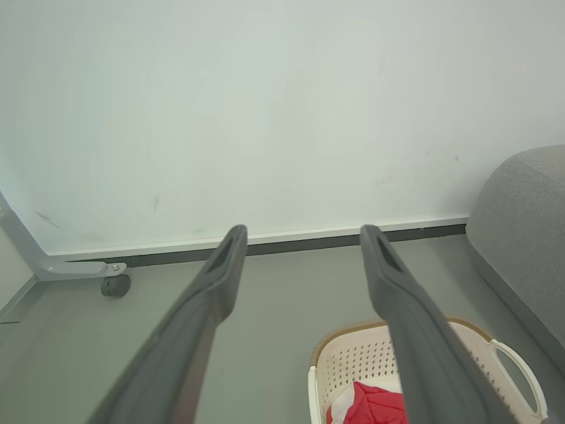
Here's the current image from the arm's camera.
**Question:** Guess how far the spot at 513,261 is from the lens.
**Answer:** 52.5 centimeters

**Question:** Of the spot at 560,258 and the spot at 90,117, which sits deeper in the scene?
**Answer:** the spot at 90,117

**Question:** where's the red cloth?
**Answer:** in the basket

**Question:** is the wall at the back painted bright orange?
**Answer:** no, the wall is white.

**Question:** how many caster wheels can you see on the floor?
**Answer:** just one

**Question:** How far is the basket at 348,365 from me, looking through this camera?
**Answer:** 48.4 centimeters

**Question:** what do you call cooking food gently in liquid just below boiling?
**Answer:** simmering

